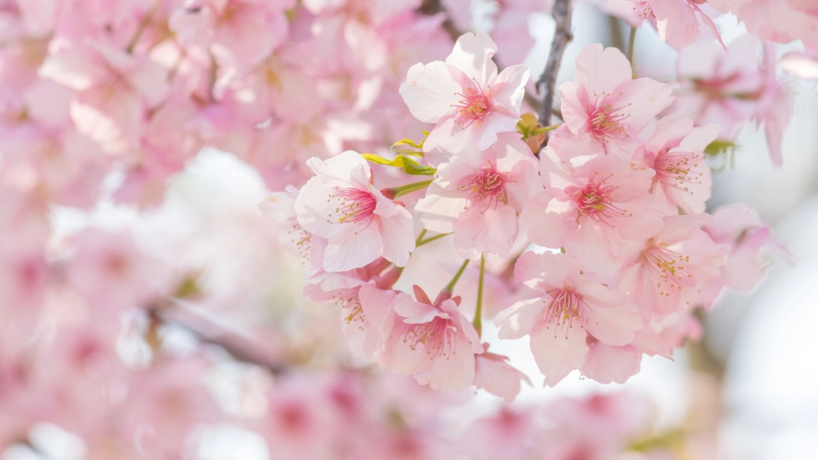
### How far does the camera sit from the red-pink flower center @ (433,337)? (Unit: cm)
22 centimetres.

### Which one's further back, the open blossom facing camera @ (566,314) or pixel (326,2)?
Pixel (326,2).

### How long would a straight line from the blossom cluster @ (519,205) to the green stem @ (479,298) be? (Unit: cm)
4 centimetres.

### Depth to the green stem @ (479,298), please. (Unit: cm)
23 centimetres.

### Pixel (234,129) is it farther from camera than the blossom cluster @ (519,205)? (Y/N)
Y.

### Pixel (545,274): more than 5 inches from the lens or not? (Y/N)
Y.

